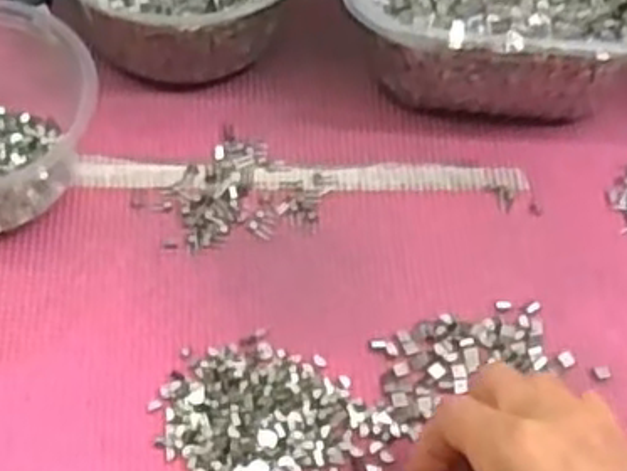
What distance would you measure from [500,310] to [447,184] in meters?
0.077

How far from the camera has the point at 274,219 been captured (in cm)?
49.4

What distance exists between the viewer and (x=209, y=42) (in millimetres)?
507

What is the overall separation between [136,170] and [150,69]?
54mm

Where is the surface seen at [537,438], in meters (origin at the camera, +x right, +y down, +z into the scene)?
(0.077, 0.070, 0.349)

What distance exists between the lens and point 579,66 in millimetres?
491

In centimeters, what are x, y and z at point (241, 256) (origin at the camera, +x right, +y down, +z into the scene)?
(-3.5, 1.0, 48.2)

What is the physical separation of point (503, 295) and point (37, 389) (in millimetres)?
218

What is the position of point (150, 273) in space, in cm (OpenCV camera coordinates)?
(-7.7, 1.8, 47.2)

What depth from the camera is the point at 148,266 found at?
1.556 ft

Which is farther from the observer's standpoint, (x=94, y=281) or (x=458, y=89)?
(x=458, y=89)

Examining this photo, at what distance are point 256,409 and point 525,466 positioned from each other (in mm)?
125

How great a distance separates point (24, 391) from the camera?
42.9 cm

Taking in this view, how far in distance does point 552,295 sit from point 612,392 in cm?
5.4

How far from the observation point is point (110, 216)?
48.9 centimetres

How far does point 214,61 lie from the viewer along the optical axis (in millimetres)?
527

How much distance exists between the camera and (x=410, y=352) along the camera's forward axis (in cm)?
45.3

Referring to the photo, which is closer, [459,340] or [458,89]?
[459,340]

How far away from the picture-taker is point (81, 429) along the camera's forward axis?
1.382 ft

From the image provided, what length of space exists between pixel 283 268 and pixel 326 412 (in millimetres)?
80
